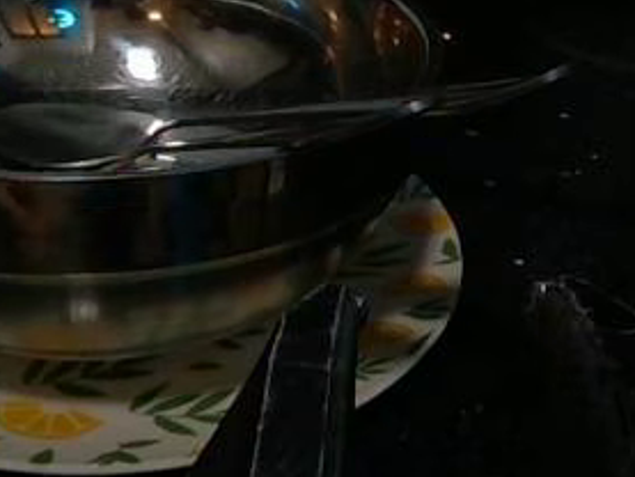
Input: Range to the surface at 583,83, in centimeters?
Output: Around 42.1 centimeters.
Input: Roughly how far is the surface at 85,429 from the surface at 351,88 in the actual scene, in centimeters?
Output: Around 10.7 centimeters.
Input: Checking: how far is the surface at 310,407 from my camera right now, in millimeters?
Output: 84 millimeters, roughly.
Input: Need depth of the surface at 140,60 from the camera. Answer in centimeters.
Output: The camera is 26.8 centimeters from the surface at 140,60.
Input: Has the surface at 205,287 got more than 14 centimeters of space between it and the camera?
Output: Yes.
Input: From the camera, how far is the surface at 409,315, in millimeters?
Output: The surface at 409,315 sits about 226 millimeters away.
